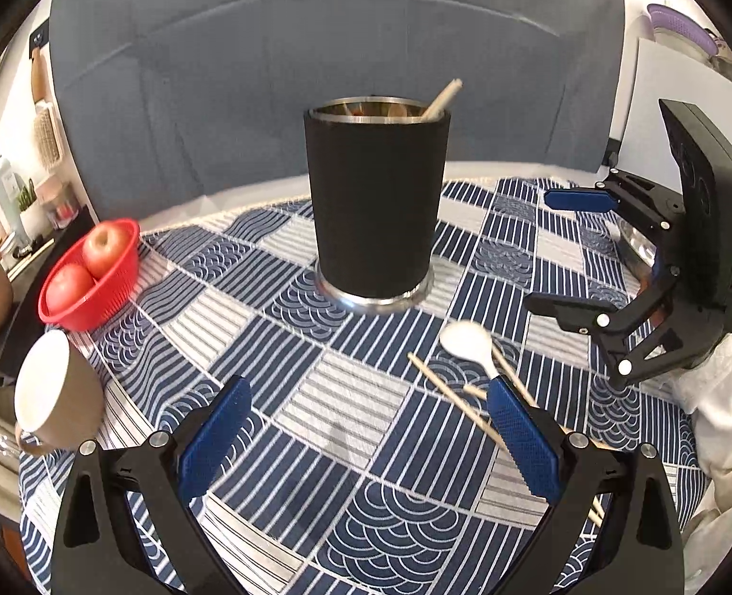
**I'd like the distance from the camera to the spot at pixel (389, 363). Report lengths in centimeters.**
22.4 centimeters

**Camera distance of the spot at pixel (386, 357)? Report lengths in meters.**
0.227 meters

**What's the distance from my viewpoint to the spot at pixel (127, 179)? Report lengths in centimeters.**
34.0 centimeters

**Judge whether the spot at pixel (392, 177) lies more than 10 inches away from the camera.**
no

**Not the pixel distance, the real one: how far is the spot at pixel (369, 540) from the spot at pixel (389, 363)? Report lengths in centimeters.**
13.4 centimeters

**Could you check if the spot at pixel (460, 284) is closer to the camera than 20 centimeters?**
no

